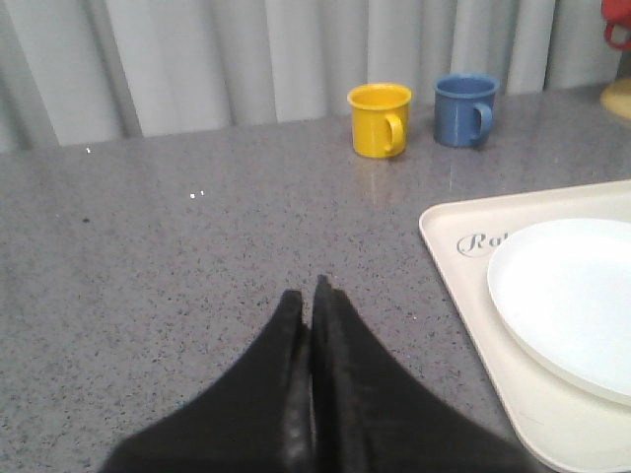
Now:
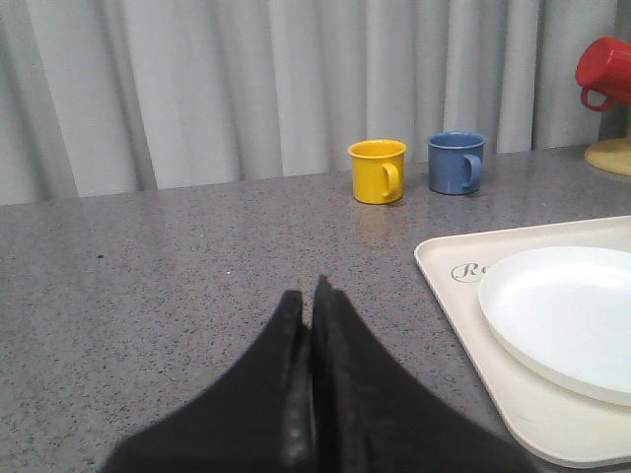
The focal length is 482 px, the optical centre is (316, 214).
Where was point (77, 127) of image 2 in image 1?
[50, 70]
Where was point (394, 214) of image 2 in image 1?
[397, 171]
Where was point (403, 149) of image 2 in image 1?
[408, 96]
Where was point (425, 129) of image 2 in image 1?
[431, 65]
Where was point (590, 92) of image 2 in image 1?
[614, 27]
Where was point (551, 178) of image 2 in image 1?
[564, 127]
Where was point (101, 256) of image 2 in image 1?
[86, 220]
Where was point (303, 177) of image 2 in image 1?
[299, 124]
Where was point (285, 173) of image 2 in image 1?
[279, 118]
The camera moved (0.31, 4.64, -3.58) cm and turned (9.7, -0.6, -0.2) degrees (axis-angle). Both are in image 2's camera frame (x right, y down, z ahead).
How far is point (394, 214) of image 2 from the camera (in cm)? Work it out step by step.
In image 1: (397, 171)
Lens distortion: small
Corrected for the turn = (397, 171) rotated by (-9.7, 0.6, 0.2) degrees = (402, 253)
Shift in y = 253 - 214 = 39 px
Pixels from centre = 253 - 214 = 39 px
Depth = (focal length * move down - pixels from centre * move ahead) / shift = (482 * 4.64 - 39 * (-3.58)) / 39 = (2236.48 - (-139.62)) / 39 = 2376.1 / 39 = 60.9 cm
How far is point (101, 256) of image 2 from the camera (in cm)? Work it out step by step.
In image 1: (86, 220)
Lens distortion: small
Corrected for the turn = (86, 220) rotated by (-9.7, 0.6, 0.2) degrees = (88, 302)
Shift in y = 302 - 256 = 46 px
Pixels from centre = 302 - 214 = 88 px
Depth = (focal length * move down - pixels from centre * move ahead) / shift = (482 * 4.64 - 88 * (-3.58)) / 46 = (2236.48 - (-315.04)) / 46 = 2551.52 / 46 = 55.5 cm
